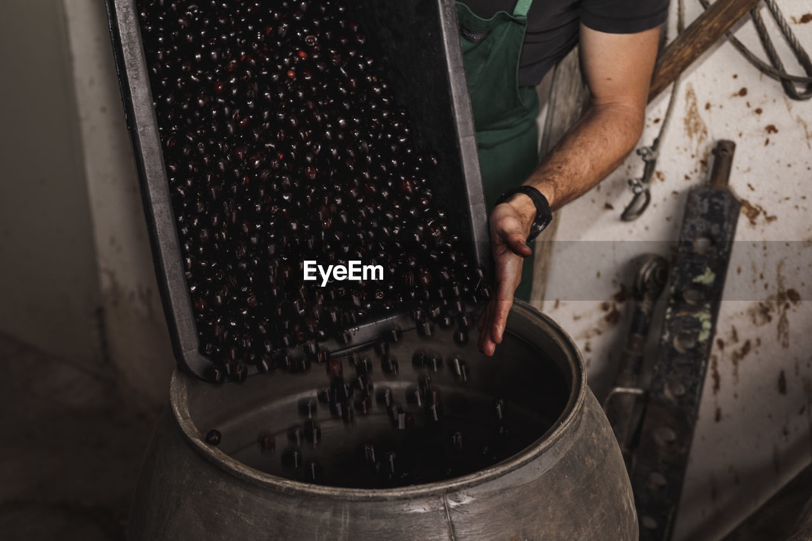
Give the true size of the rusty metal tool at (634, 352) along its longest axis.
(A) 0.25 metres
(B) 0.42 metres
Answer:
B
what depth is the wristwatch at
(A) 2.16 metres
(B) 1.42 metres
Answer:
B
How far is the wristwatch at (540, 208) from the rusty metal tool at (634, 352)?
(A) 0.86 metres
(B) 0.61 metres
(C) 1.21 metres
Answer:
B
